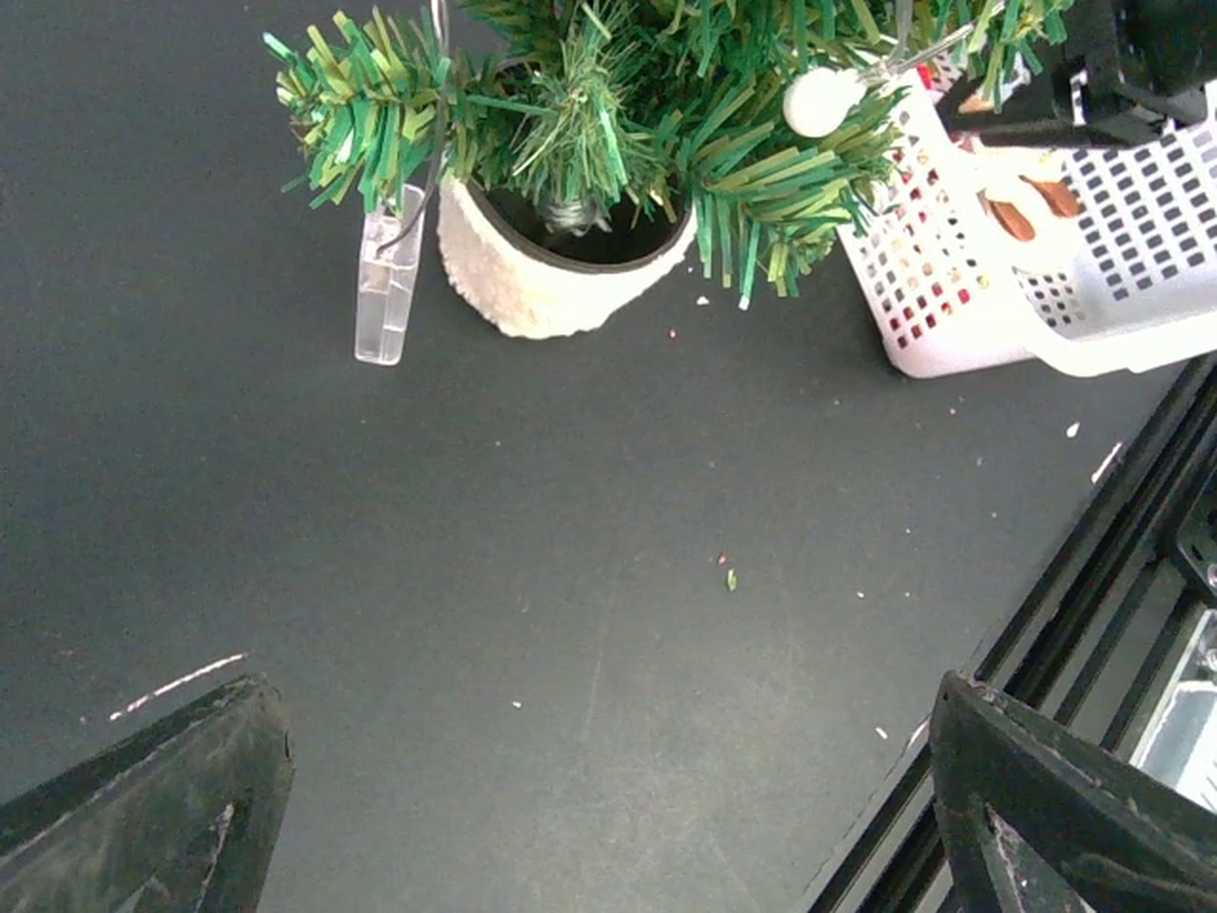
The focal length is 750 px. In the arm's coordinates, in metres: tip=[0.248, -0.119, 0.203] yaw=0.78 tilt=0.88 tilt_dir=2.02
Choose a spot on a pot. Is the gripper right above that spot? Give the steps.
Pot: pixel (539, 293)
Where the gripper would land: (417, 735)
Offset right in the image ≈ 0.023 m
Offset up in the image ≈ 0.160 m
Image right, in the arm's axes = (cos(yaw), sin(yaw)) = (cos(0.78), sin(0.78)) = (0.711, 0.703)
Image up, in the arm's axes = (-sin(yaw), cos(yaw)) = (-0.703, 0.711)
Move = offset right × image right + offset up × image up = 0.023 × (0.711, 0.703) + 0.160 × (-0.703, 0.711) = (-0.096, 0.130) m
Goal = tip + move = (0.248, -0.119) + (-0.096, 0.130) = (0.152, 0.011) m
Length of the move = √((-0.096)² + 0.130²) = 0.162 m
Lined up (within 0.02 m)? 0.162 ≥ 0.02, so no
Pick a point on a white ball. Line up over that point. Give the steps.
White ball: pixel (818, 103)
Where the gripper would land: (417, 735)
Offset right in the image ≈ 0.055 m
Offset up in the image ≈ 0.140 m
Image right, in the arm's axes = (cos(yaw), sin(yaw)) = (cos(0.78), sin(0.78)) = (0.711, 0.703)
Image up, in the arm's axes = (-sin(yaw), cos(yaw)) = (-0.703, 0.711)
Move = offset right × image right + offset up × image up = 0.055 × (0.711, 0.703) + 0.140 × (-0.703, 0.711) = (-0.059, 0.138) m
Goal = tip + move = (0.248, -0.119) + (-0.059, 0.138) = (0.189, 0.019) m
Length of the move = √((-0.059)² + 0.138²) = 0.150 m
Lined up already (within 0.02 m)? 0.150 ≥ 0.02, so no
